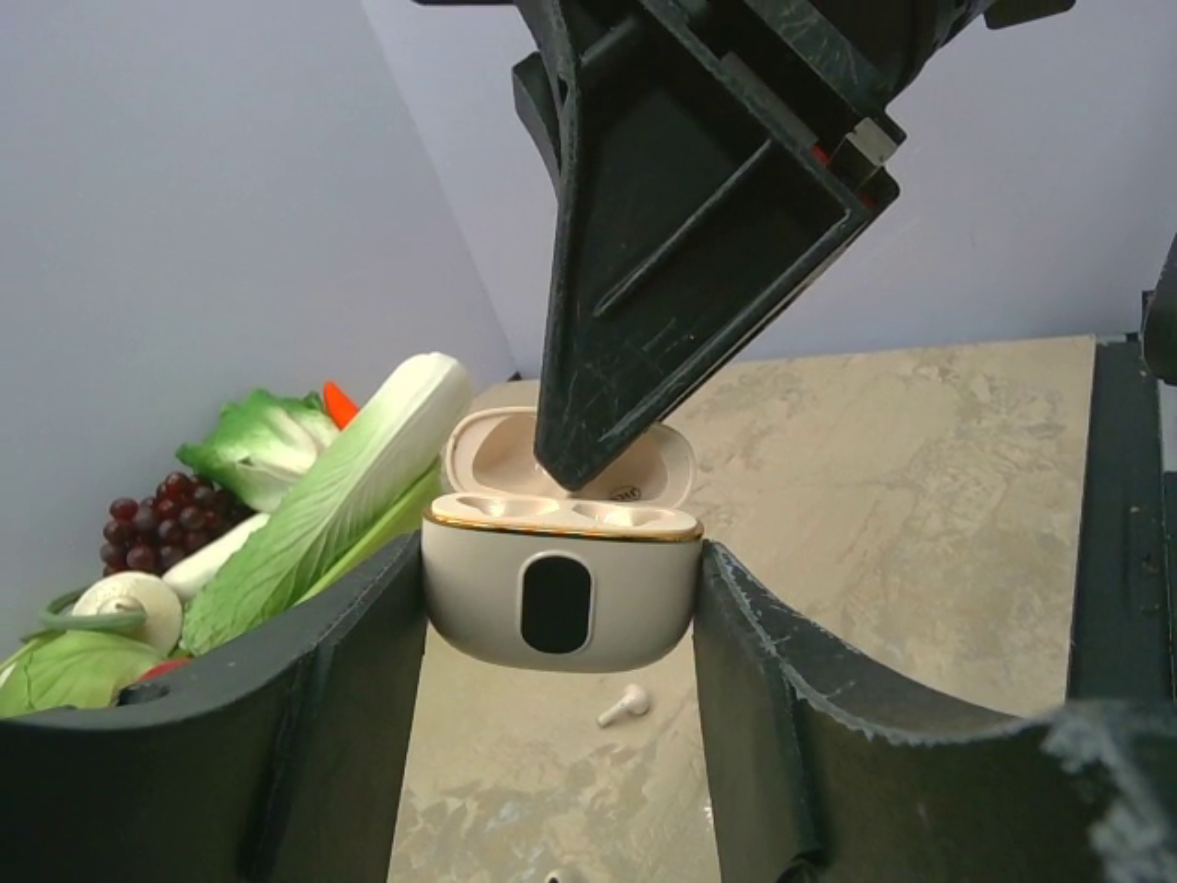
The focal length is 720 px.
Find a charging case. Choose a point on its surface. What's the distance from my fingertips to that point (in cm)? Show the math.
Where the fingertips would meet: at (560, 566), depth ≈ 14.8 cm
Charging case: at (561, 596), depth ≈ 12.8 cm
Ahead = object depth − fingertip depth = 12.8 − 14.8 = -2.0 cm
Right of the fingertips ≈ 0.1 cm
Down from the fingertips ≈ 0.2 cm
Total distance = √(ahead² + right² + down²) = √((-2.0)² + 0.1² + 0.2²) = 2.0 cm
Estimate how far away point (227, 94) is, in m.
0.71
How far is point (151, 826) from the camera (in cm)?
5.4
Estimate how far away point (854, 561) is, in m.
0.45
